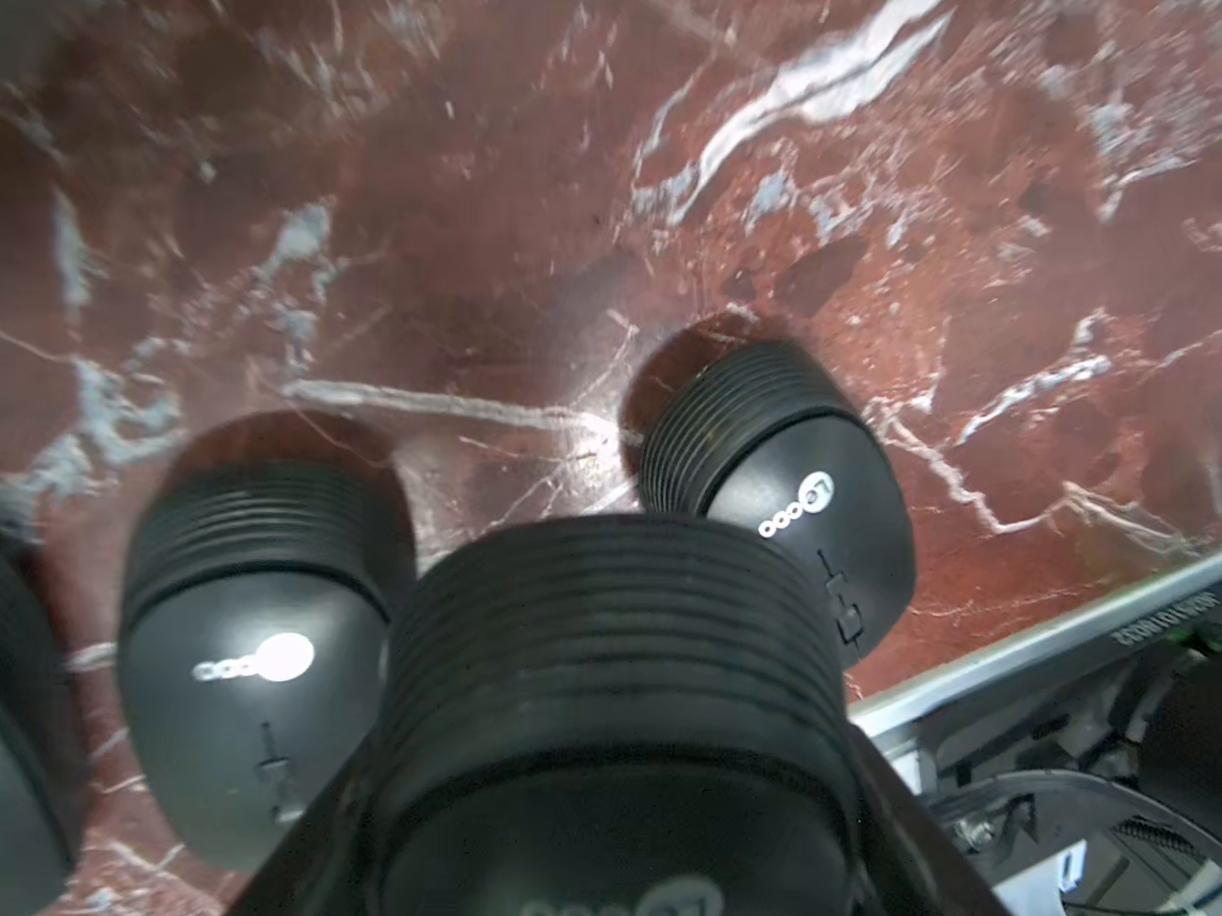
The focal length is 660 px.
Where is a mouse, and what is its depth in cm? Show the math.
Pixel: (269, 552)
Edges: (192, 850), (301, 462)
Span in the image = √((301 - 192)² + (850 - 462)²) = 403 px
Real span ≈ 8.6 cm
Depth = focal length · real span / span in the image = 660 · 8.6 / 403 = 14.1 cm
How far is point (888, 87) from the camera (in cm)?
17.2
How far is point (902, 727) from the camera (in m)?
0.223
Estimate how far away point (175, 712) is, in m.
0.132
